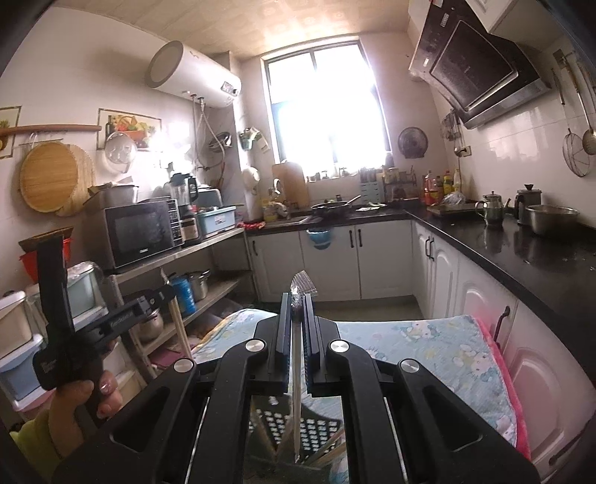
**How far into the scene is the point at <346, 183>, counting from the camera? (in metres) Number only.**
2.07

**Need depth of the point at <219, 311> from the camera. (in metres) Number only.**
1.45

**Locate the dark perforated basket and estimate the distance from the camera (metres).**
<317, 436>, 0.23 m

